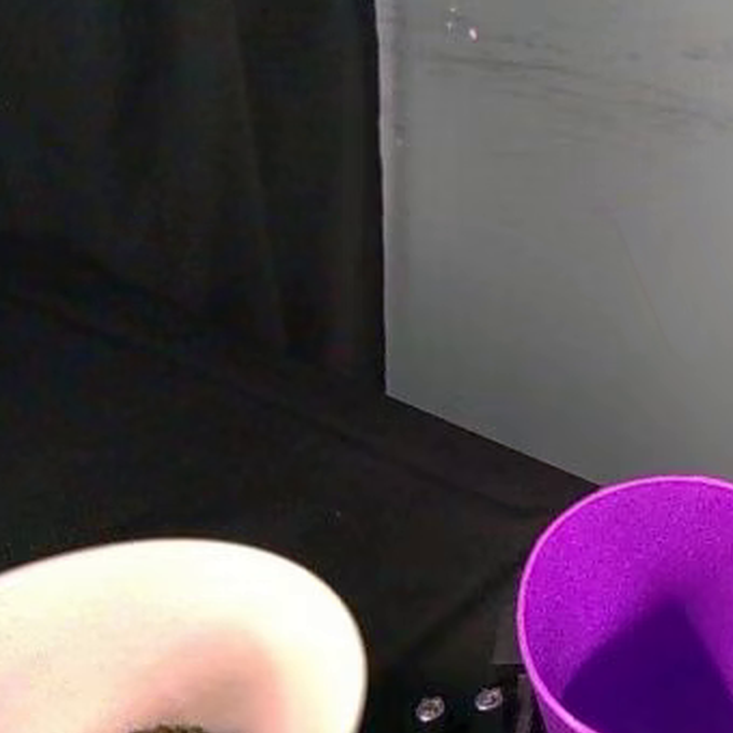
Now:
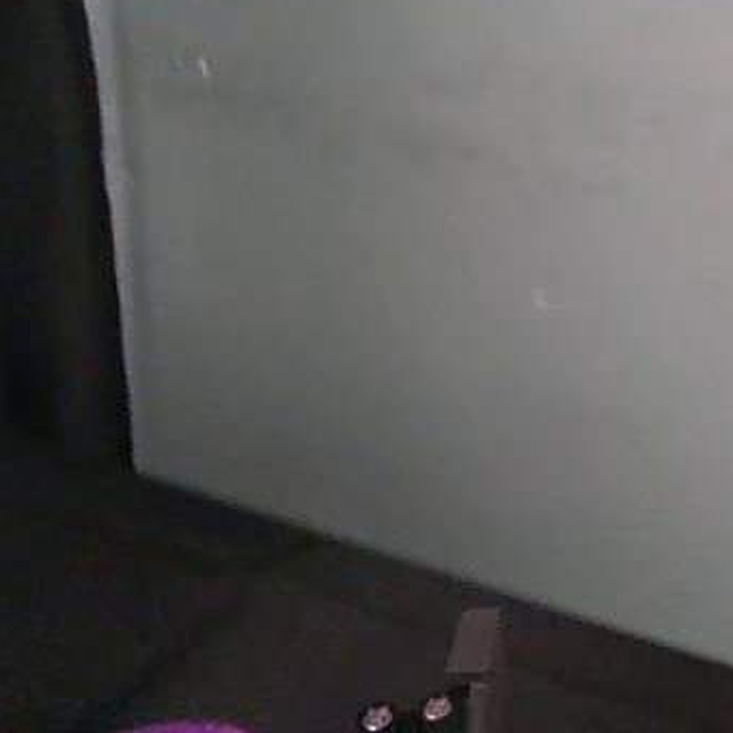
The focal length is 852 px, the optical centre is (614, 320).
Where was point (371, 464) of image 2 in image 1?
[602, 420]
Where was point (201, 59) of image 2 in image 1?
[471, 29]
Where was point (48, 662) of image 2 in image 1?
[387, 576]
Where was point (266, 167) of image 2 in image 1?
[524, 132]
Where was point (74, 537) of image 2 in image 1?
[390, 467]
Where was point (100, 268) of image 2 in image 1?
[371, 221]
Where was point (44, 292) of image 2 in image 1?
[324, 240]
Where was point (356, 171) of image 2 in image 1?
[611, 139]
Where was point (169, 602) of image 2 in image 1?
[478, 535]
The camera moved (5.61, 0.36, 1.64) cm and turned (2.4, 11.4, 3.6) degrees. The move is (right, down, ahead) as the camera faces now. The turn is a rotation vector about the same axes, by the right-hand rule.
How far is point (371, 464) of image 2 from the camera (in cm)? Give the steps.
In image 1: (602, 420)
Lens distortion: small
Corrected for the turn = (602, 420) rotated by (-2.4, -11.4, -3.6) degrees = (437, 465)
Parallax in x = 437 - 371 = 66 px
Pixels from centre = 437 - 614 = -177 px
Depth = (focal length · move right - pixels from centre · move ahead) / parallax = (852 · 5.61 - (-177) · 1.64) / 66 = (4779.72 - (-290.28)) / 66 = 5070 / 66 = 76.8 cm
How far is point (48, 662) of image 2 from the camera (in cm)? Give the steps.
In image 1: (387, 576)
Lens distortion: too large to triangulate
Depth ≈ 33.0 cm
